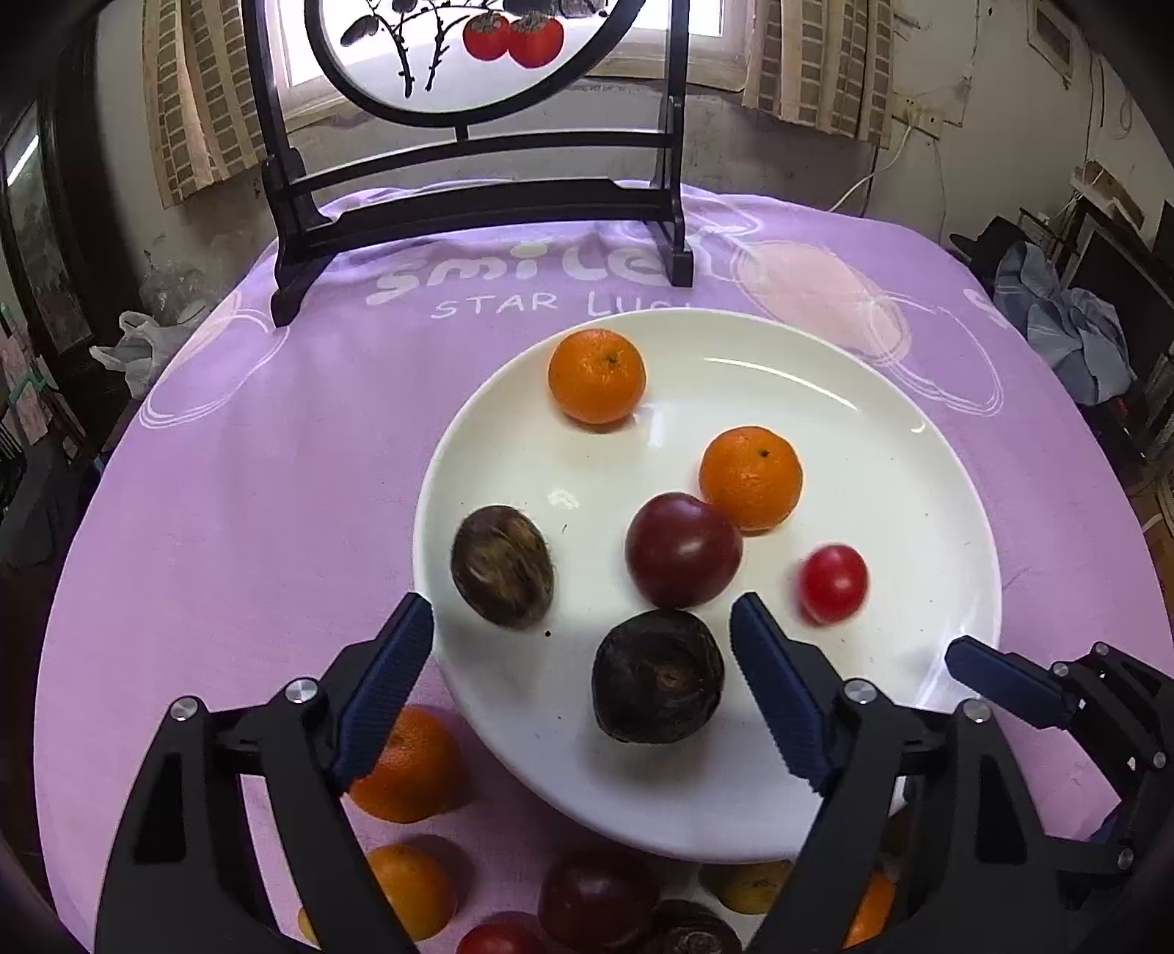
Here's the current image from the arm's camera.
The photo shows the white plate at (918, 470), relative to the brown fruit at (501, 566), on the right.
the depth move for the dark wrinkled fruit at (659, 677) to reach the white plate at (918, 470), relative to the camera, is farther
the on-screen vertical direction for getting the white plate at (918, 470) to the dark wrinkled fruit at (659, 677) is down
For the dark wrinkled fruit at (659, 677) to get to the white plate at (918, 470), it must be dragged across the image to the right.
